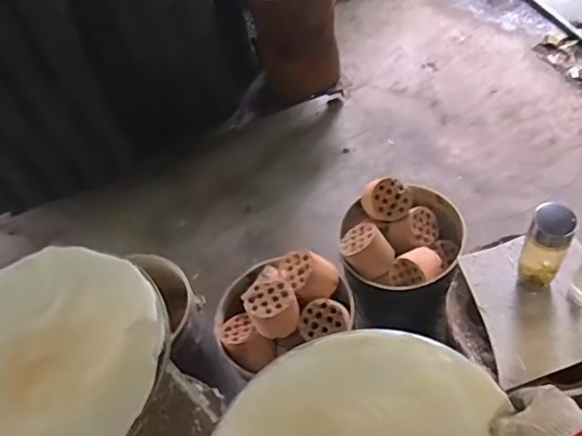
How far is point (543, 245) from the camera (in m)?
0.976
